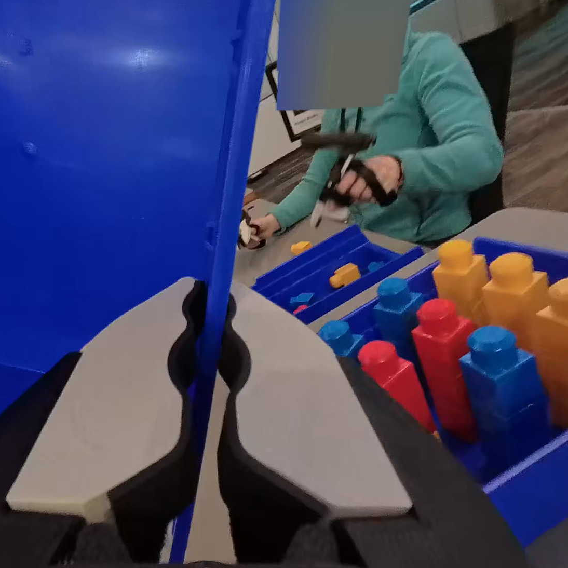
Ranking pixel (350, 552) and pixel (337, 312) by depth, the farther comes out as pixel (337, 312).
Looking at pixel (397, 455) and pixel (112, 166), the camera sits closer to pixel (397, 455).
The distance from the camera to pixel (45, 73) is seventeen centimetres.
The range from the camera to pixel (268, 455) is seven centimetres.
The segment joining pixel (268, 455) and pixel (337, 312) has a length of fifty-nine centimetres.
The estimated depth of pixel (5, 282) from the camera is nineteen centimetres.
